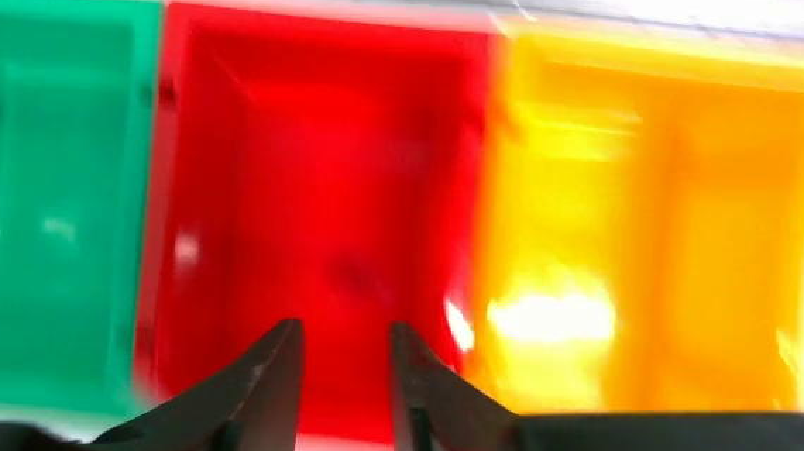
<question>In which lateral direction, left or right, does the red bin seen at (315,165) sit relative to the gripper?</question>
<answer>left</answer>
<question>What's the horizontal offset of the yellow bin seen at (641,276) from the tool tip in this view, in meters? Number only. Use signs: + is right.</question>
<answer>0.139</answer>
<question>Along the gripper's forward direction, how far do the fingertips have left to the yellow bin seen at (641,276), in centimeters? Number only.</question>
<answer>8.3</answer>
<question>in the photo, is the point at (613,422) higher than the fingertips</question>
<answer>no</answer>
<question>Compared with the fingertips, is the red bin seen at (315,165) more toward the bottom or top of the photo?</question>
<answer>top</answer>
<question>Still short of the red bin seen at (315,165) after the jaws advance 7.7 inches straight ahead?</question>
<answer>no</answer>
